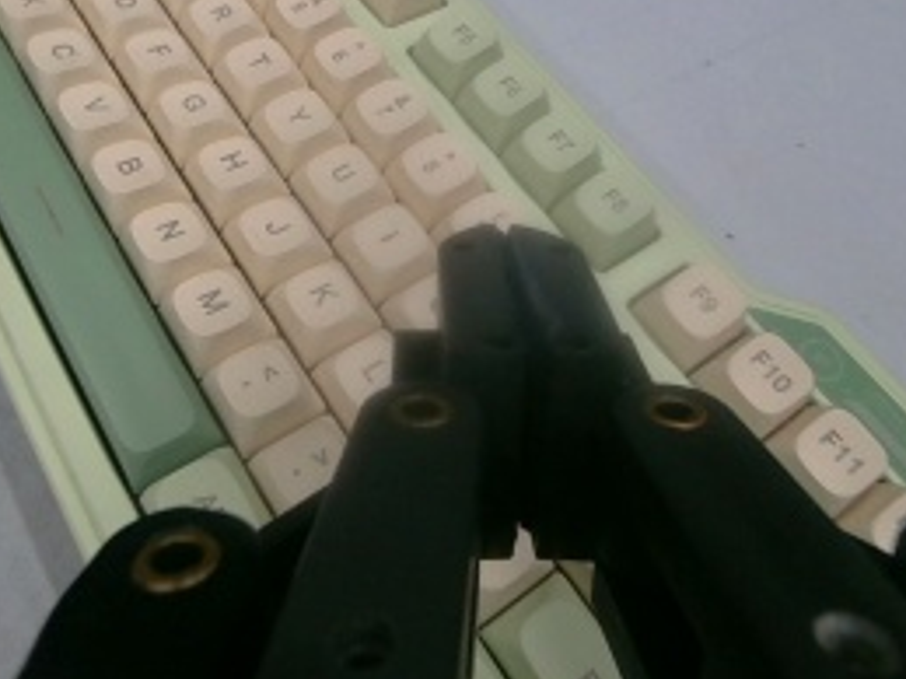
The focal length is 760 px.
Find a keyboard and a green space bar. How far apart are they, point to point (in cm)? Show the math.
Keyboard: pixel (215, 103), depth ~ 17.2 cm
Green space bar: pixel (159, 428), depth ~ 13.3 cm
Offset in the image plane ~ 6.6 cm
Depth offset = 17.2 - 13.3 = 3.9 cm
Distance = sqrt(offset in the image plane**2 + depth offset**2) = sqrt(6.6**2 + 3.9**2) = 7.7 cm
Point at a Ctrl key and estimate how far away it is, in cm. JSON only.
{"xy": [547, 642], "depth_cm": 12.4}
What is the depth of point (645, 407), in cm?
7.3
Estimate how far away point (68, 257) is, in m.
0.148
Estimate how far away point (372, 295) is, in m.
0.156
